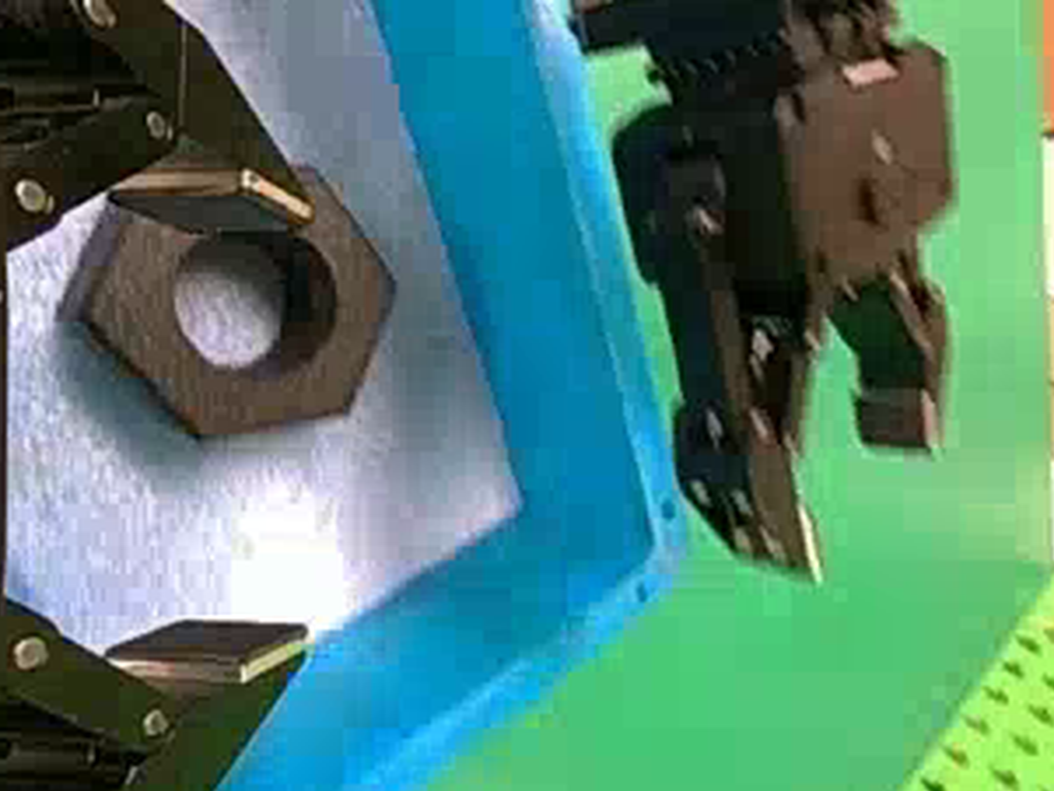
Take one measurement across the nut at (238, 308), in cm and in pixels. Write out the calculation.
Physical size ≈ 9.7 cm
Edges: (95, 337), (390, 278)
Size in pixels = sqrt((390 - 95)^2 + (337 - 278)^2) = 301 px
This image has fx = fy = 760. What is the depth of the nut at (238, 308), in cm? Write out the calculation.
Depth = focal length * physical size / size in pixels = 760 * 9.7 / 301 = 24.5 cm
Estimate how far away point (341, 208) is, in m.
0.271
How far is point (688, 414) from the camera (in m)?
0.194
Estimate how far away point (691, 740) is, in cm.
52.7
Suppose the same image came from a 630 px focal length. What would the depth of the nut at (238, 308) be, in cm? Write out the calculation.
Depth = focal length * physical size / size in pixels = 630 * 9.7 / 301 = 20.3 cm
